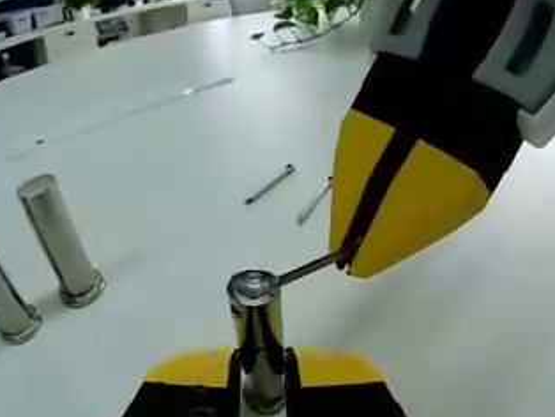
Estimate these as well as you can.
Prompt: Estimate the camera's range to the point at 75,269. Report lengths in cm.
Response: 15.7 centimetres

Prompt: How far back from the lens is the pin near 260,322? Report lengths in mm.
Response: 98 millimetres

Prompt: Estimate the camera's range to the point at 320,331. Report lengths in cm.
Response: 15.3 centimetres

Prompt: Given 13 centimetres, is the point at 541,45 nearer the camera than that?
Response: yes

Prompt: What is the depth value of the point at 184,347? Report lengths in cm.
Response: 14.7 centimetres

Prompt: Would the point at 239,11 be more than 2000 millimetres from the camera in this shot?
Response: no

